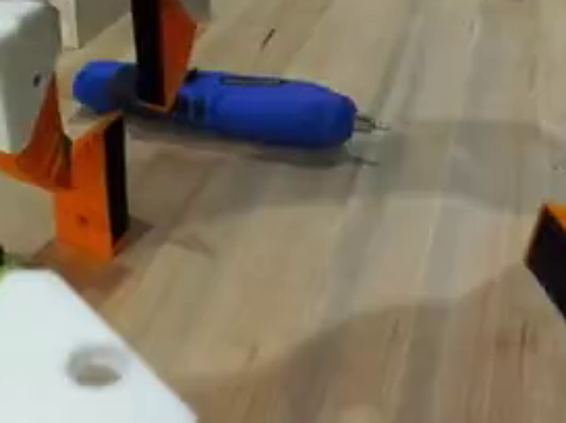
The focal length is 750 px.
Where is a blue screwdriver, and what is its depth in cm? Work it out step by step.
Location: (253, 108)
Opposite edges: (73, 86), (377, 124)
Size in the image = √((377 - 73)² + (124 - 86)²) = 306 px
Physical size ≈ 22.9 cm
Depth = focal length · physical size / size in the image = 750 · 22.9 / 306 = 56.1 cm
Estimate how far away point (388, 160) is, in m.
0.523
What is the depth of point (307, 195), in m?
0.487
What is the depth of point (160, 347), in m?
0.378
